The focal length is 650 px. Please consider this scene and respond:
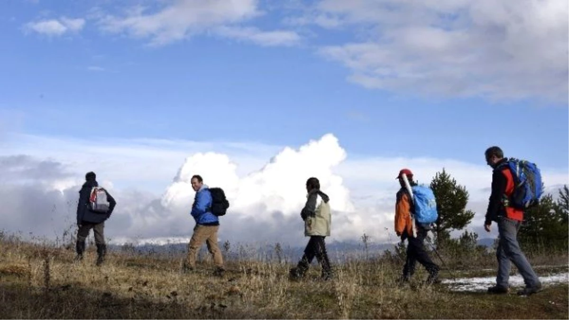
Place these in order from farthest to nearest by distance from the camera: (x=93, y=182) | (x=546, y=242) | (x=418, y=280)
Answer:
(x=546, y=242), (x=93, y=182), (x=418, y=280)

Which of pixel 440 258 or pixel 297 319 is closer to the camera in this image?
pixel 297 319

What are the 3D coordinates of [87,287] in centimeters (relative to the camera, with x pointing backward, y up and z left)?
(-923, -182, 282)

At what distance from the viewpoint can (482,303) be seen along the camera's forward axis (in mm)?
8328

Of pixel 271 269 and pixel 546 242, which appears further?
pixel 546 242

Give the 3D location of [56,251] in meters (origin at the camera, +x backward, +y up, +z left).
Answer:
(-14.77, -2.09, 5.21)

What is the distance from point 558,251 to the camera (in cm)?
2133

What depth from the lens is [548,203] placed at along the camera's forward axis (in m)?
33.5

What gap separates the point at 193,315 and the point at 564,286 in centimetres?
554

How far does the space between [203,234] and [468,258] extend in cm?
741

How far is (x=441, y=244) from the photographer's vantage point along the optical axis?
21250mm

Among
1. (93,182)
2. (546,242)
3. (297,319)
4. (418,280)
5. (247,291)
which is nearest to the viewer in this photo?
(297,319)

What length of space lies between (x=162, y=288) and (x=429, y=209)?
4.26 metres

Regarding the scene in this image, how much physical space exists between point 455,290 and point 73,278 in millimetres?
5791

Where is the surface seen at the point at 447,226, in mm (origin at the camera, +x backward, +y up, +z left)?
(-29828, -3085, -7517)

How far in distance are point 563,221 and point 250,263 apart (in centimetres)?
2919

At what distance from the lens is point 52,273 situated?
33.8ft

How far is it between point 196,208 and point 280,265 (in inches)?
73.7

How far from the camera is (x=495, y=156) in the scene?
9.05 metres

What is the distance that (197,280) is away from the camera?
10219mm

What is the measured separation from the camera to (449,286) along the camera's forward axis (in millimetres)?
10125

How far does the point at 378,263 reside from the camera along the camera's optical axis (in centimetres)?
1394

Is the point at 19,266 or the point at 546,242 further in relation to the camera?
the point at 546,242
